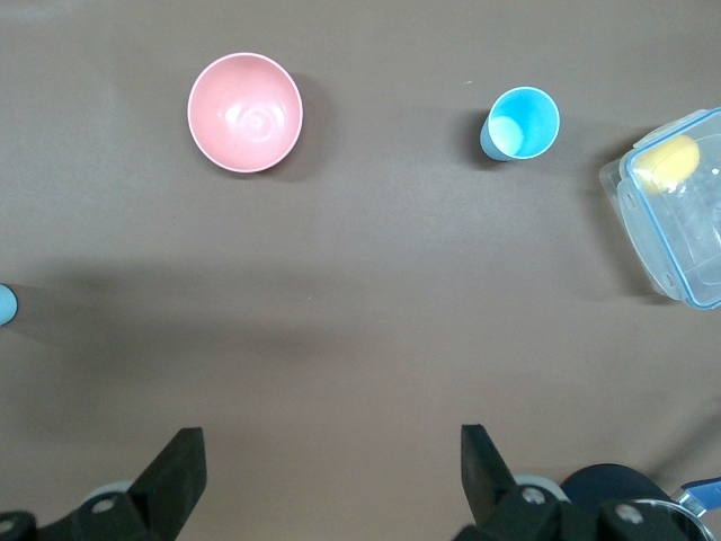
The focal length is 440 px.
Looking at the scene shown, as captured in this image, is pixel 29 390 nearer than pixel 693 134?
No

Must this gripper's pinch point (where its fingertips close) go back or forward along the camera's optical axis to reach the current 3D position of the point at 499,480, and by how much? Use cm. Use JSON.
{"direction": "back", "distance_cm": 5.0}

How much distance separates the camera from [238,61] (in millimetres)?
495

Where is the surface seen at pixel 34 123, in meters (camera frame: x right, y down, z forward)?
(-0.421, -0.191, 0.553)

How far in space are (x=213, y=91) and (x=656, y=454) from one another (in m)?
0.730

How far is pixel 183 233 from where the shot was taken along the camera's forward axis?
1.849 ft

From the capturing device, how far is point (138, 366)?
0.585 metres

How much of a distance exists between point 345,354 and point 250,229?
0.204 metres

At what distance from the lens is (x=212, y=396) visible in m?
0.586

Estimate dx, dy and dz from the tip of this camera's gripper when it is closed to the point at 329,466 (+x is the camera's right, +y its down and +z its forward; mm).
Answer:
(-35, 204, 428)

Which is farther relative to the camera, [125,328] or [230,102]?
[125,328]

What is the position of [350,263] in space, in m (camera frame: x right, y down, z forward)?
(-0.016, -0.012, 0.561)

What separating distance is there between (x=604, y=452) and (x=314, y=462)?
1.279 ft

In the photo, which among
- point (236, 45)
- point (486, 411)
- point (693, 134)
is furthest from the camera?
point (486, 411)

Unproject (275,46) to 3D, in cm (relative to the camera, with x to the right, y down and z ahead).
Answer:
(-10.8, -27.8, 53.5)

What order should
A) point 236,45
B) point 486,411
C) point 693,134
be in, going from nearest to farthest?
point 693,134 → point 236,45 → point 486,411

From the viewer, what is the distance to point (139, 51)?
54.0cm

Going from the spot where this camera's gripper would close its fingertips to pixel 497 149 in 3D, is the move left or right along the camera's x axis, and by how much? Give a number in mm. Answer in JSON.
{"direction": "right", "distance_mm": 163}

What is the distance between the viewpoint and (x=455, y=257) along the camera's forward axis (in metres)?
0.556

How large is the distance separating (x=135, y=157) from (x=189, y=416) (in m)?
0.350

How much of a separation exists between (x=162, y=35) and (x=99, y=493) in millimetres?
584

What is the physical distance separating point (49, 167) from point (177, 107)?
187mm

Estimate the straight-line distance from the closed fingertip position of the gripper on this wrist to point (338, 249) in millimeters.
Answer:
406

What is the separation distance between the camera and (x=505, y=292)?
55.9 centimetres

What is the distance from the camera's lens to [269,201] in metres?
0.556

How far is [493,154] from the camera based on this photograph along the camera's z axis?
521mm

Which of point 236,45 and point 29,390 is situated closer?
point 236,45
